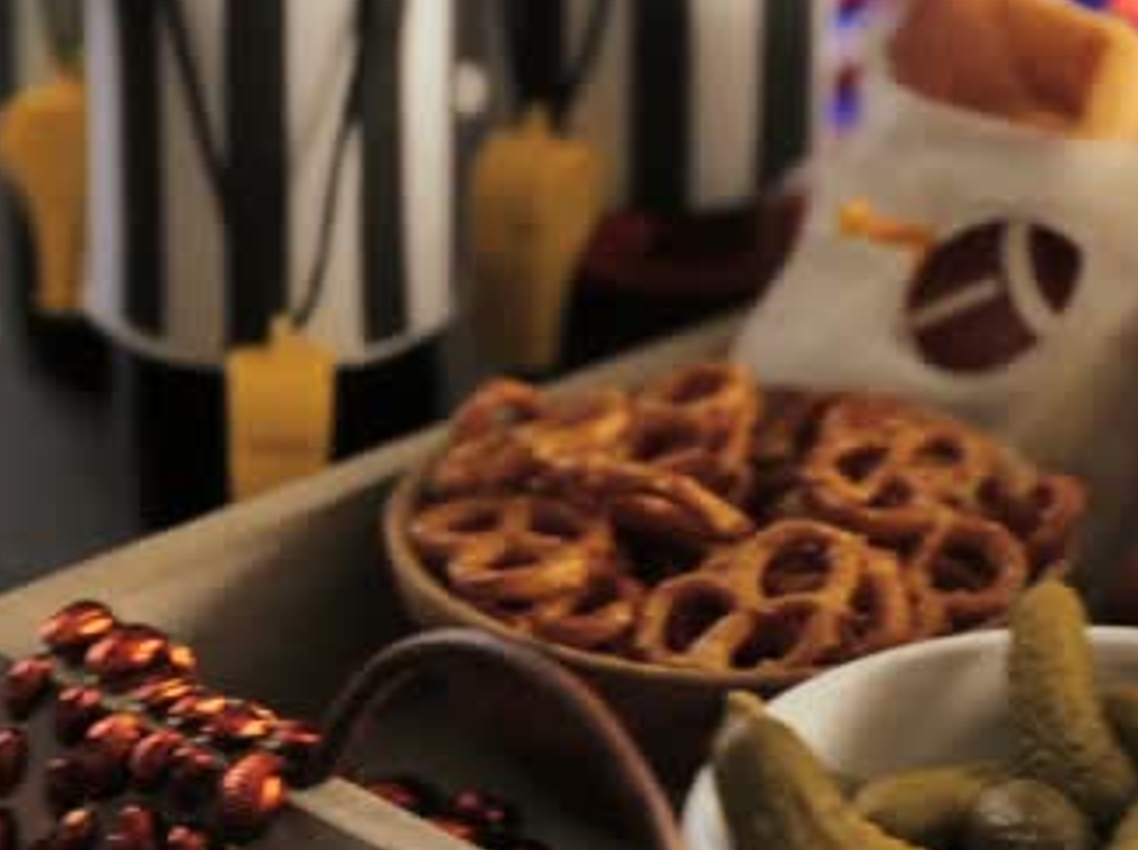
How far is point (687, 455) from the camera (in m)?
0.73
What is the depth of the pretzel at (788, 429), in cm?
75.9
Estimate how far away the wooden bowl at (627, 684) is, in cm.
64.6
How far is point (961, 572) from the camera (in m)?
0.69
